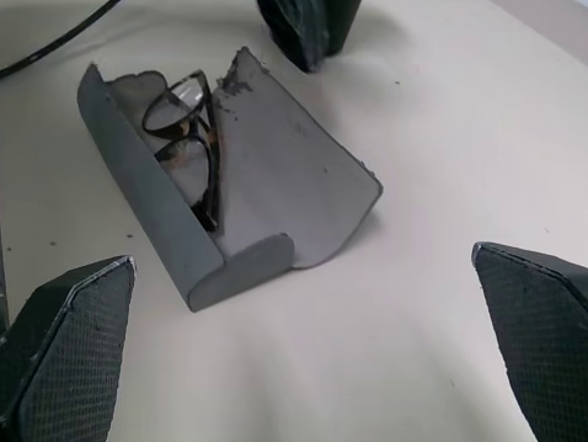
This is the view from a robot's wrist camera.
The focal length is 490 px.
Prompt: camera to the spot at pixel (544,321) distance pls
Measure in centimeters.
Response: It's about 8.0cm away.

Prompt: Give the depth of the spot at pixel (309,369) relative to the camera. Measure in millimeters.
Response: Looks like 206mm.

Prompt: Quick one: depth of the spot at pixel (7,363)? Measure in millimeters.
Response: Close to 58mm.

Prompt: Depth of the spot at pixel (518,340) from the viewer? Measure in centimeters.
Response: I'd say 8.9cm.

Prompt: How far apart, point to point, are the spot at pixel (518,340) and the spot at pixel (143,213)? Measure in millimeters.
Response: My estimate is 186mm.

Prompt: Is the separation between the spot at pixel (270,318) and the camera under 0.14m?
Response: No

